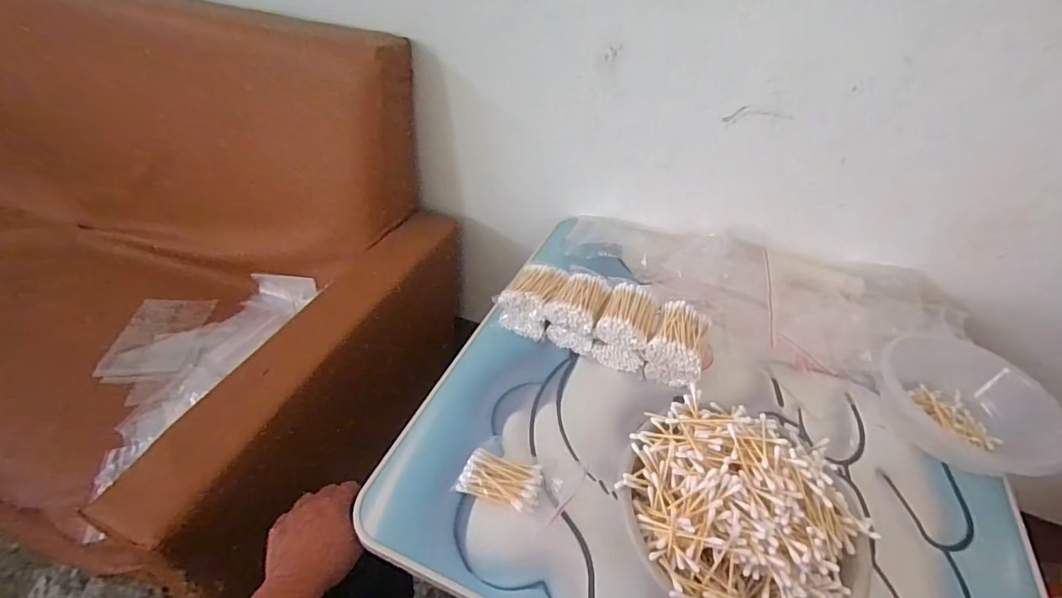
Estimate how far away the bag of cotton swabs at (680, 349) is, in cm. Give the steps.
Opposite edges: (676, 300), (676, 387)
Actual size ≈ 9.9 cm
Apparent size = 387 − 300 = 87 px
Focal length ≈ 480 px
Depth = focal length × actual size / apparent size = 480 × 9.9 / 87 = 54.6 cm
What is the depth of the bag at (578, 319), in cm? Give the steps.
Opposite edges: (586, 273), (561, 347)
Actual size ≈ 9.6 cm
Apparent size = √((586 − 561)² + (347 − 273)²) = 78 px
Depth = focal length × actual size / apparent size = 480 × 9.6 / 78 = 59.1 cm
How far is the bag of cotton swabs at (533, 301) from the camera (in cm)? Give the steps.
Opposite edges: (545, 265), (516, 333)
Actual size ≈ 9.5 cm
Apparent size = √((545 − 516)² + (333 − 265)²) = 74 px
Depth = focal length × actual size / apparent size = 480 × 9.5 / 74 = 61.6 cm
